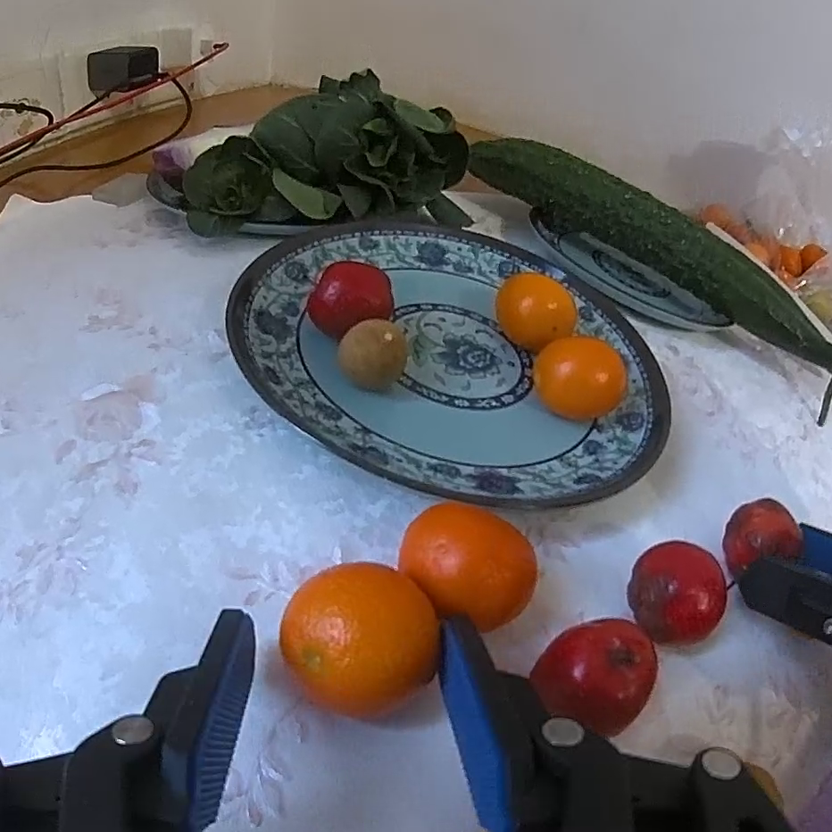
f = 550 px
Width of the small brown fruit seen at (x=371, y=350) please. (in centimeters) roughly 2.3 centimeters
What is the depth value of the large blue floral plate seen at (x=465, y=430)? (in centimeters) roughly 18.3 centimeters
